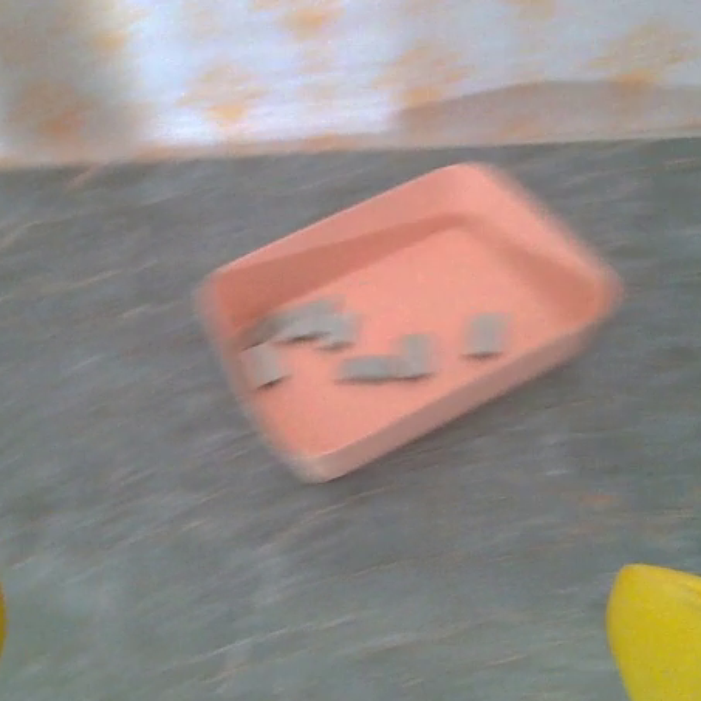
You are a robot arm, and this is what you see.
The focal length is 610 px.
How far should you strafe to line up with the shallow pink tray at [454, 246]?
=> right 9 cm
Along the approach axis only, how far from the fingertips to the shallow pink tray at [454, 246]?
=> 30 cm
